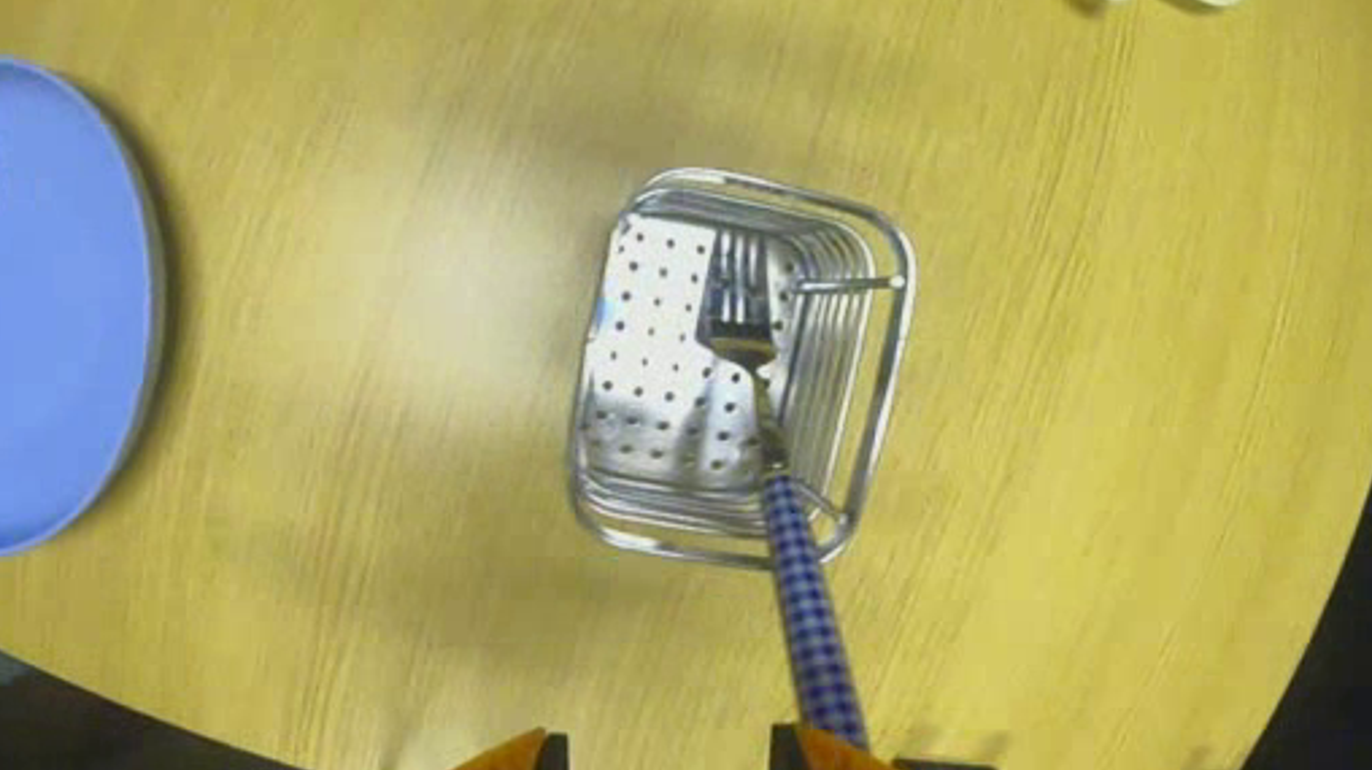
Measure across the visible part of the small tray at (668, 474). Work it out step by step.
Actual size ≈ 11.0 cm
Edges: (588, 339), (888, 409)
Size in the image = √((888 - 588)² + (409 - 339)²) = 308 px
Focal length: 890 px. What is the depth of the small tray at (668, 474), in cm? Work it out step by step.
Depth = focal length × actual size / size in the image = 890 × 11.0 / 308 = 31.8 cm
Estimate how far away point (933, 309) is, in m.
0.316
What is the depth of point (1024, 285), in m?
0.319
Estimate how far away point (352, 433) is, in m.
0.300
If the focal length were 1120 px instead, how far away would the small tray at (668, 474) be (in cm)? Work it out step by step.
Depth = focal length × actual size / size in the image = 1120 × 11.0 / 308 = 40.0 cm
